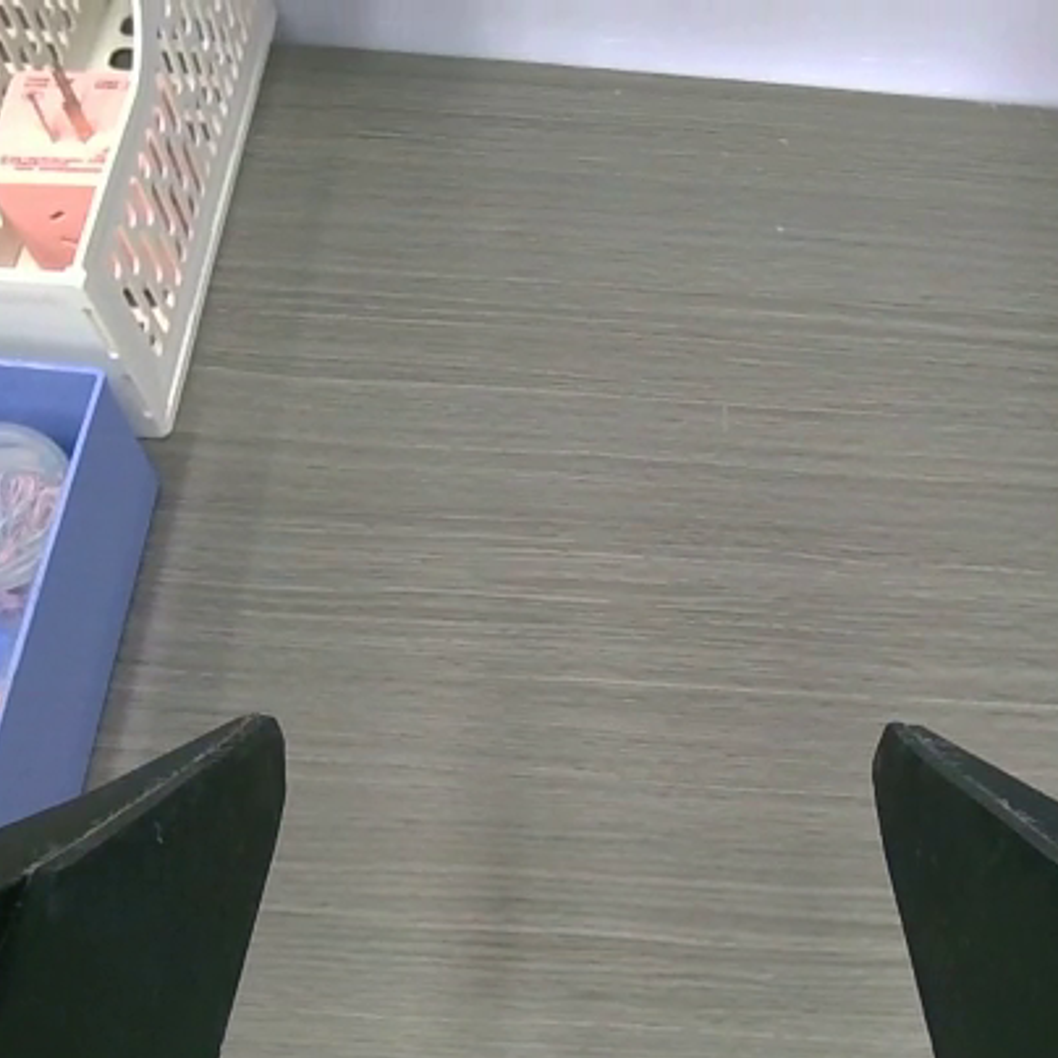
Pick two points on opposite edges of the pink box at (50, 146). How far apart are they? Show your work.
Actual size ≈ 7.0 cm
Edges: (21, 242), (74, 72)
Size in pixels = sqrt((74 - 21)^2 + (242 - 72)^2) = 178 px
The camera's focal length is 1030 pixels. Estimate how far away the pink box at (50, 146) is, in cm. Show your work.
Depth = focal length * actual size / size in pixels = 1030 * 7.0 / 178 = 40.5 cm
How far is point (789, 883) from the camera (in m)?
0.352
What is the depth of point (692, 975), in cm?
33.8
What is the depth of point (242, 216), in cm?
46.1
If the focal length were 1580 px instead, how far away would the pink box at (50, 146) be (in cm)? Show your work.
Depth = focal length * actual size / size in pixels = 1580 * 7.0 / 178 = 62.1 cm
